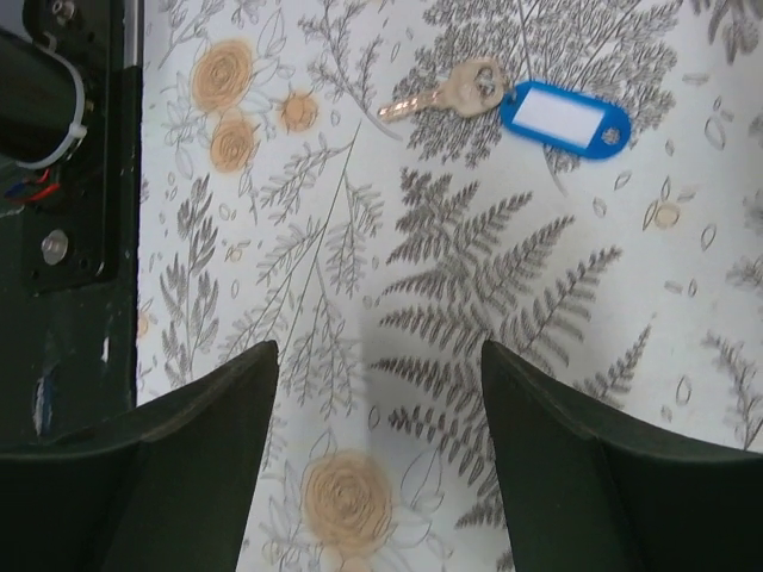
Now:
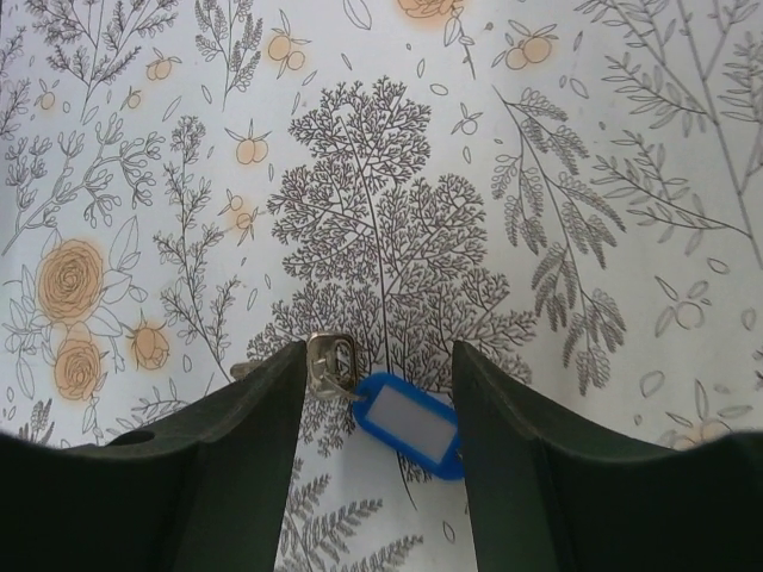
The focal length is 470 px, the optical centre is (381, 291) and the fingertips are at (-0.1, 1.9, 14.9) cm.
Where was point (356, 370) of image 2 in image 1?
[499, 89]
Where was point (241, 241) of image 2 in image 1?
[382, 7]
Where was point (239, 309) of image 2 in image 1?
[383, 63]
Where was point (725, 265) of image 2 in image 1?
out of view
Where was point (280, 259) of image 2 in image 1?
[420, 13]
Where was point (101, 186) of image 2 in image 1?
out of view
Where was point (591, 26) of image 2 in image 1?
out of view
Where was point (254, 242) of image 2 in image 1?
[394, 4]
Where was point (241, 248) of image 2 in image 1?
[382, 13]
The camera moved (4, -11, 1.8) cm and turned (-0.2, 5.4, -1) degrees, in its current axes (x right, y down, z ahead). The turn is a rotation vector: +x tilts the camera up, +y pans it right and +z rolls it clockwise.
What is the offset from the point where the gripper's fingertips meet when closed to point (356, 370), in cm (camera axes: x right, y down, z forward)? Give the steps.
In image 1: (499, 89)
Lens distortion: small
Corrected for the turn = (499, 89) rotated by (0.2, -5.4, 1) degrees = (456, 93)
Parallax in y = 93 − 370 = -277 px
Pixels from centre = 93 − 291 = -198 px
Depth = (focal length × move down − pixels from centre × move ahead) / parallax = (470 × (-11) − (-198) × 1.8) / (-277) = (-5170 − (-356.4)) / (-277) = -4813.6 / (-277) = 17.4 cm
Right of the camera = (x − centre x) × depth / focal length = (356 − 381) × 17.4 / 470 = -0.9 cm
Down from the camera = (y − centre y) × depth / focal length = (370 − 291) × 17.4 / 470 = 2.9 cm
From the fingertips = (right, down, depth) − fingertips = (-0.9, 2.9, 17.4) − (-0.1, 1.9, 14.9) = (-0.8, 1.0, 2.5) cm
Between the fingers? no
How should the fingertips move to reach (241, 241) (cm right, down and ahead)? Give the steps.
In image 1: (382, 7)
Lens distortion: small
Corrected for the turn = (382, 7) rotated by (0.2, -5.4, 1) degrees = (343, 3)
Parallax in y = 3 − 241 = -238 px
Pixels from centre = 3 − 291 = -288 px
Depth = (focal length × move down − pixels from centre × move ahead) / parallax = (470 × (-11) − (-288) × 1.8) / (-238) = (-5170 − (-518.4)) / (-238) = -4651.6 / (-238) = 19.5 cm
Right of the camera = (x − centre x) × depth / focal length = (241 − 381) × 19.5 / 470 = -5.8 cm
Down from the camera = (y − centre y) × depth / focal length = (241 − 291) × 19.5 / 470 = -2.1 cm
From the fingertips = (right, down, depth) − fingertips = (-5.8, -2.1, 19.5) − (-0.1, 1.9, 14.9) = (-5.7, -4.0, 4.6) cm
Between the fingers? no
